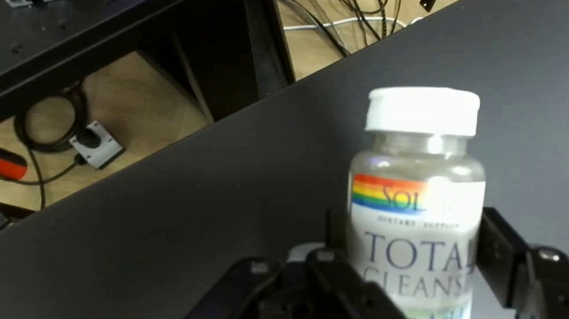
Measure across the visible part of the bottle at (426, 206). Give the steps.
True size ≈ 4.7 cm
Edge pixels: (347, 202), (482, 209)
Size in the image = √((482 − 347)² + (209 − 202)²) = 135 px
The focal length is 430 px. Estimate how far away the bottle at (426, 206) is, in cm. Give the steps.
Depth = focal length × true size ÷ size in the image = 430 × 4.7 ÷ 135 = 15.0 cm
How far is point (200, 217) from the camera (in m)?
0.251
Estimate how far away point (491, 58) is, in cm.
29.5
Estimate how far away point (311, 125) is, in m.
0.271
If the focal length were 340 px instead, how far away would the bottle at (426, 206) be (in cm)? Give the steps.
Depth = focal length × true size ÷ size in the image = 340 × 4.7 ÷ 135 = 11.8 cm
